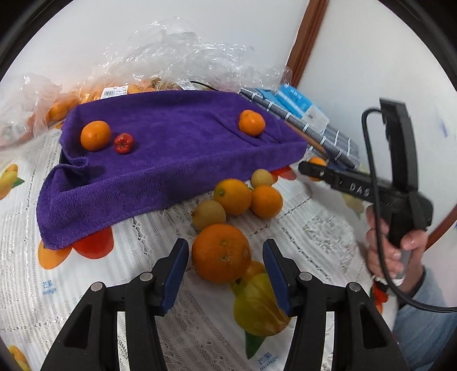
Width-wise, the large orange at (221, 250) comes in at 0.039 m.
The direct distance between the purple towel at (191, 144) and the small red fruit at (124, 141) works out to 0.085 m.
